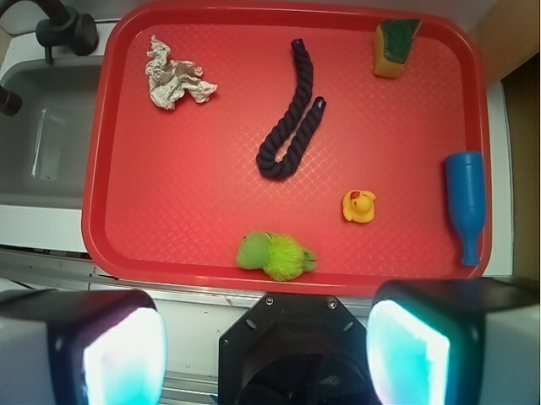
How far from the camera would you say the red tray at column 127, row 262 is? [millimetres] 281 mm from the camera.
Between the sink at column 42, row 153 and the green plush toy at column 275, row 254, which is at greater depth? The more distant is the sink.
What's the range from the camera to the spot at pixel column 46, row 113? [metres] Maybe 0.314 m.
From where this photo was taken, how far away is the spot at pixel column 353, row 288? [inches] The camera is 10.4 in from the spot at pixel column 353, row 288.
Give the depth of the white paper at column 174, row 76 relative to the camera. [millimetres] Estimated at 286 mm.
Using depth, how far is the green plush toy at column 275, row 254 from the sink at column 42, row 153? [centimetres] I get 29.4 cm.
